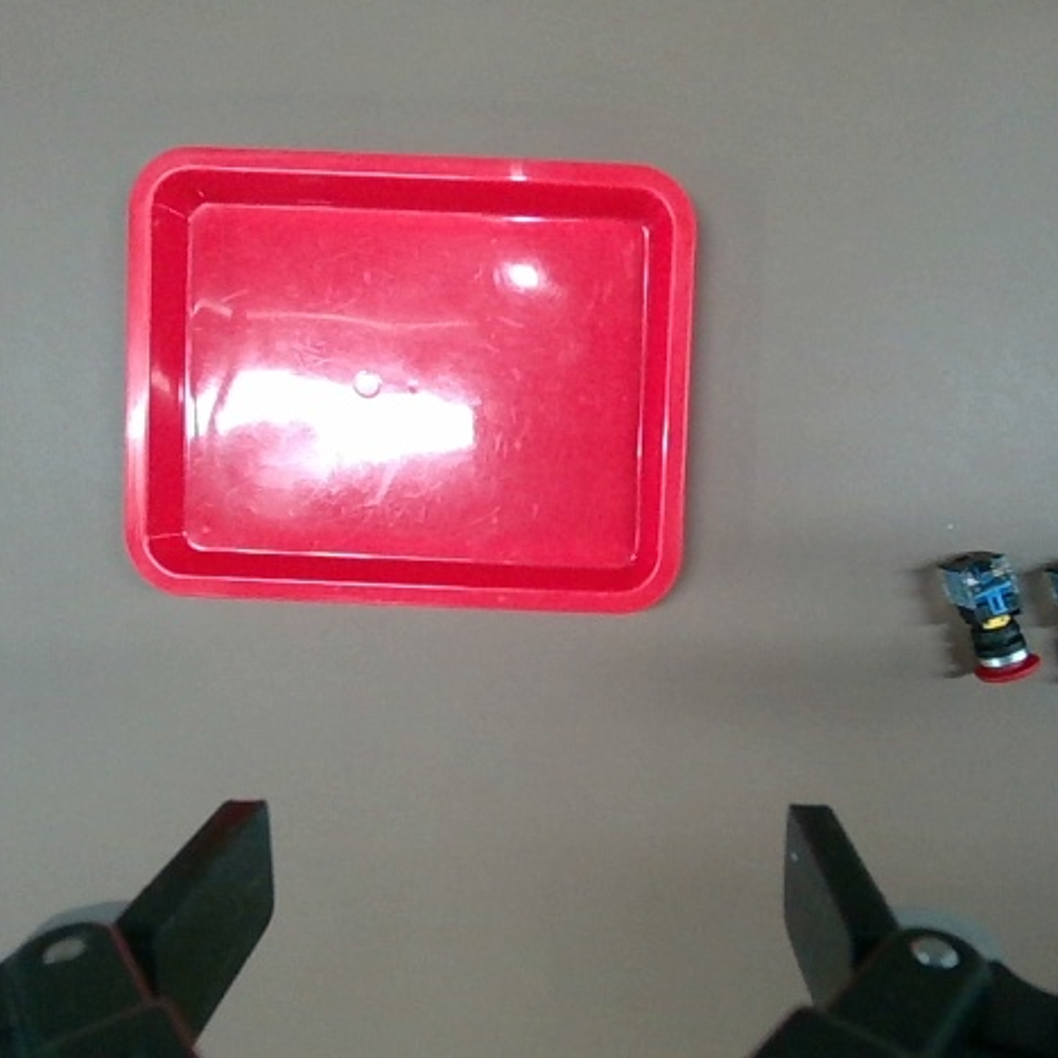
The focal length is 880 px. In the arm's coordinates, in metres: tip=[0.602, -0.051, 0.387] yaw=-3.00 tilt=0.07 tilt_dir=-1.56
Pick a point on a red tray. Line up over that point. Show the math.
Red tray: pixel (408, 380)
Going straight down, the gripper lands at: (563, 613)
Gap right in the picture ≈ -0.093 m
Gap up in the picture ≈ 0.148 m
Picture right, in the arm's axes = (cos(yaw), sin(yaw)) = (cos(-3.00), sin(-3.00)) = (-0.990, -0.141)
Picture up, in the arm's axes = (-sin(yaw), cos(yaw)) = (0.141, -0.990)
Move = gap right × picture right + gap up × picture up = -0.093 × (-0.990, -0.141) + 0.148 × (0.141, -0.990) = (0.113, -0.133) m
Target = tip + move = (0.602, -0.051) + (0.113, -0.133) = (0.715, -0.184) m
Length of the move = √(0.113² + (-0.133)²) = 0.175 m
Already lined up (within 0.02 m)? 0.175 ≥ 0.02, so no
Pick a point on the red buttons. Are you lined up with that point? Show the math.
Red buttons: pixel (982, 618)
Going straight down, the gripper lands at: (563, 613)
Gap right in the picture ≈ 0.253 m
Gap up in the picture ≈ -0.004 m
Picture right, in the arm's axes = (cos(yaw), sin(yaw)) = (cos(-3.00), sin(-3.00)) = (-0.990, -0.141)
Picture up, in the arm's axes = (-sin(yaw), cos(yaw)) = (0.141, -0.990)
Move = gap right × picture right + gap up × picture up = 0.253 × (-0.990, -0.141) + (-0.004) × (0.141, -0.990) = (-0.251, -0.032) m
Target = tip + move = (0.602, -0.051) + (-0.251, -0.032) = (0.351, -0.083) m
Length of the move = √((-0.251)² + (-0.032)²) = 0.253 m
Lined up (within 0.02 m)? 0.253 ≥ 0.02, so no
